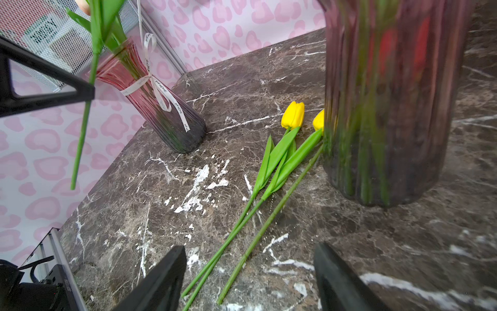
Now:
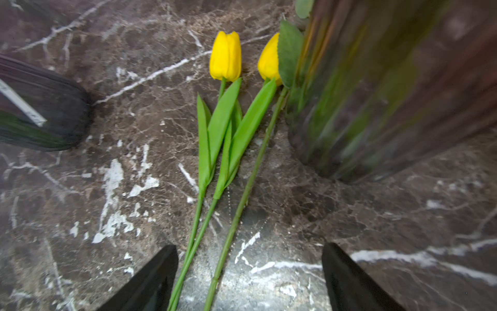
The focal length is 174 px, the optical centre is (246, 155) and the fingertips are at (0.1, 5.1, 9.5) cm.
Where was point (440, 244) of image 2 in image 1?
[464, 291]
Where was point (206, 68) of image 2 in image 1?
[279, 121]
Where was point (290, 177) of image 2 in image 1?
[322, 199]
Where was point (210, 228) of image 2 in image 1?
[252, 221]
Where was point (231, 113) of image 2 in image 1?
[288, 147]
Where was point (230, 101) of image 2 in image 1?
[289, 139]
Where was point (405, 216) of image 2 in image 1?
[425, 253]
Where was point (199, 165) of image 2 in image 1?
[257, 177]
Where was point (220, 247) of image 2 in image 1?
[254, 237]
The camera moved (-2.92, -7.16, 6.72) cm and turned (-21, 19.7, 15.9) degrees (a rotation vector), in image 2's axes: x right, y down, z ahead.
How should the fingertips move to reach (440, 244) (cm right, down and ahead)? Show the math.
Same point in image 1: (464, 291)
Lens distortion: small
With the camera's turn undone = (464, 291) rotated by (21, -19.7, -15.9) degrees = (350, 154)
Shift in x = 350 - 440 = -90 px
Pixels from centre = 350 - 246 = 104 px
Depth = (focal length * move right - pixels from centre * move ahead) / shift = (174 * (-2.92) - 104 * 6.72) / (-90) = (-508.08 - 698.88) / (-90) = -1206.96 / (-90) = 13.4 cm
Right of the camera ~ 15.0 cm
Down from the camera ~ 6.4 cm
Offset = (right, down, depth) - fingertips = (15.0, 6.4, 13.4) - (0.1, 5.1, 9.5) = (14.9, 1.3, 3.9) cm
Between the fingers? no
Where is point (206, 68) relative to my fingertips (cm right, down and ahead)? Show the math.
Same point in image 1: (279, 121)
Lens distortion: small, but non-square pixels can throw off triangulation
Estimated depth ~ 22.0 cm
Right of the camera ~ -5.1 cm
Down from the camera ~ -10.4 cm
Offset = (right, down, depth) - fingertips = (-5.1, -10.4, 22.0) - (0.1, 5.1, 9.5) = (-5.2, -15.5, 12.5) cm
Between the fingers? no
